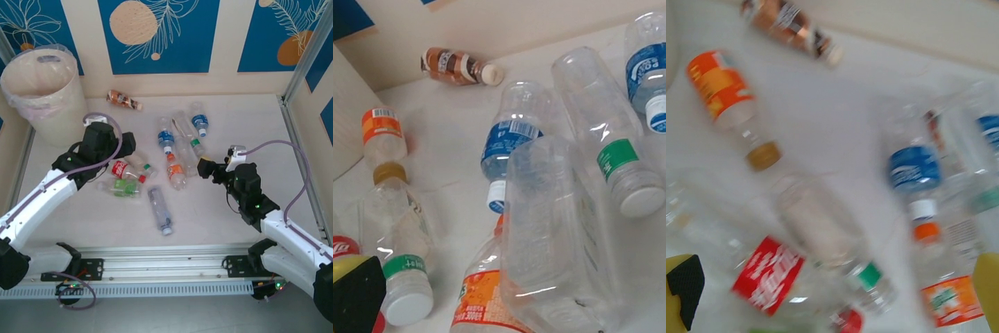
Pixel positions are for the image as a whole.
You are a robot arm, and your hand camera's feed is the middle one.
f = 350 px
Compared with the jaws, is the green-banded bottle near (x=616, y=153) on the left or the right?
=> Right!
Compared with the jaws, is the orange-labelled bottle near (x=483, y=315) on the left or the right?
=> Left!
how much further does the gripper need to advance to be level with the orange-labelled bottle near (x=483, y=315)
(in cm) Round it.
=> Looks like 9 centimetres.
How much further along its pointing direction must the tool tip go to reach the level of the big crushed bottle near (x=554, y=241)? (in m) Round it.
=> 0.10 metres along the approach axis.
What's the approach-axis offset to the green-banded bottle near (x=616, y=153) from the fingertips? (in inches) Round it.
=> About 8 inches along the axis.
